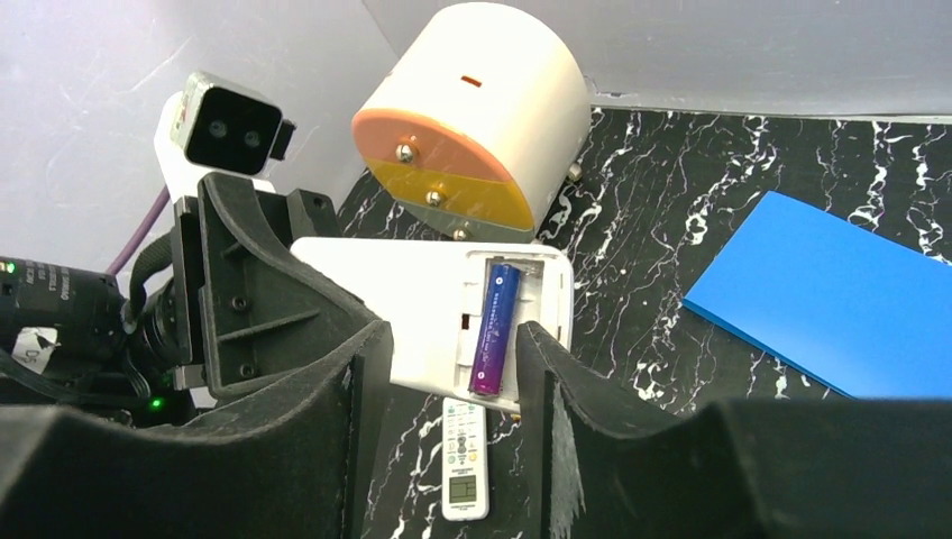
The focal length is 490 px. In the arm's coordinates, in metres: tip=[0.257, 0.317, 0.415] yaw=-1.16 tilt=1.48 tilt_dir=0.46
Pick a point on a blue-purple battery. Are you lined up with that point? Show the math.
Blue-purple battery: pixel (504, 274)
Spot straight below the gripper: (470, 349)
Gap right in the image: about 0.016 m
Gap up in the image: about 0.019 m
Image right, in the arm's axes = (cos(yaw), sin(yaw)) = (cos(-1.16), sin(-1.16)) = (0.399, -0.917)
Image up, in the arm's axes = (-sin(yaw), cos(yaw)) = (0.917, 0.399)
Move = gap right * image right + gap up * image up = 0.016 * (0.399, -0.917) + 0.019 * (0.917, 0.399) = (0.024, -0.007) m
New position = tip + move = (0.257, 0.317) + (0.024, -0.007) = (0.281, 0.310) m
Distance to move = sqrt(0.024^2 + (-0.007)^2) = 0.025 m
Lined up (within 0.02 m)? 0.025 >= 0.02, so no
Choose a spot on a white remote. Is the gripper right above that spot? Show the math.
White remote: pixel (464, 416)
Spot straight below the gripper: (470, 349)
Gap right in the image: about -0.169 m
Gap up in the image: about 0.105 m (measured parallel to the ground, though from here the point appears below the landing spot)
Image right, in the arm's axes = (cos(yaw), sin(yaw)) = (cos(-1.16), sin(-1.16)) = (0.399, -0.917)
Image up, in the arm's axes = (-sin(yaw), cos(yaw)) = (0.917, 0.399)
Move = gap right * image right + gap up * image up = -0.169 * (0.399, -0.917) + 0.105 * (0.917, 0.399) = (0.029, 0.197) m
New position = tip + move = (0.257, 0.317) + (0.029, 0.197) = (0.286, 0.514) m
Distance to move = sqrt(0.029^2 + 0.197^2) = 0.199 m
Lined up (within 0.02 m)? 0.199 >= 0.02, so no
